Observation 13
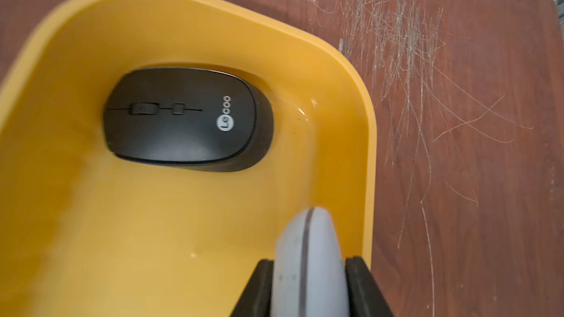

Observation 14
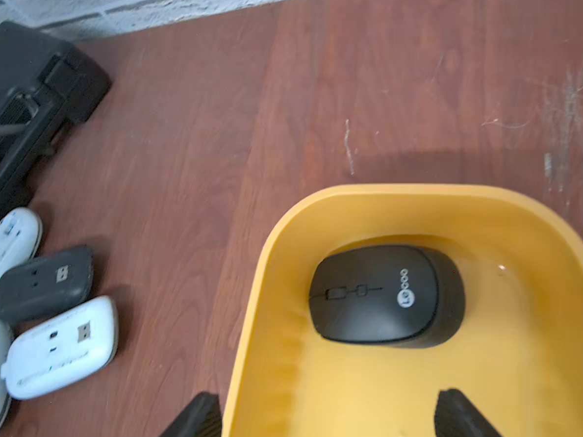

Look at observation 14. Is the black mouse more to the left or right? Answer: Right.
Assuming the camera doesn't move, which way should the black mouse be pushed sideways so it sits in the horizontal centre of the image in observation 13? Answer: Right.
